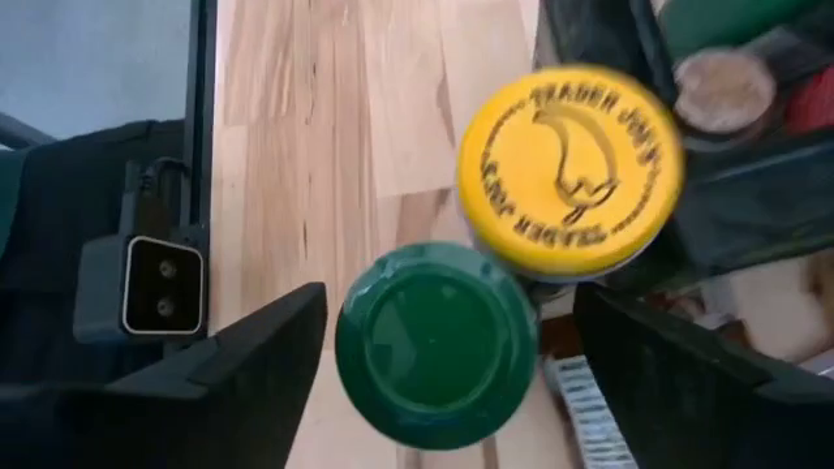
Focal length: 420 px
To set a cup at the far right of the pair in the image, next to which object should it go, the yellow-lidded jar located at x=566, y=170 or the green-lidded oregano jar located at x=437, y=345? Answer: the yellow-lidded jar
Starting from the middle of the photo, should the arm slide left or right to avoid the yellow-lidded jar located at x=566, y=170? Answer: left
